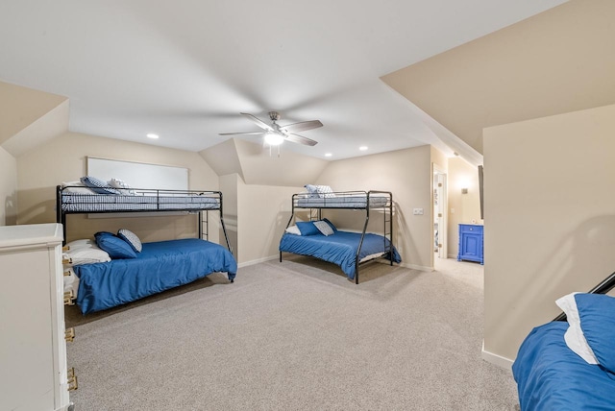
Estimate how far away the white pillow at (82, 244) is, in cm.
259.6
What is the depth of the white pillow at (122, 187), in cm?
279.9
